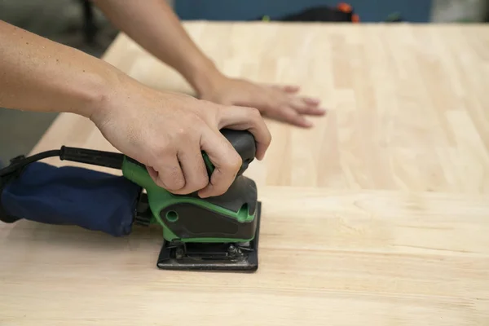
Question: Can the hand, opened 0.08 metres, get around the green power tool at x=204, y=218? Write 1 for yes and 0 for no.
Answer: 0

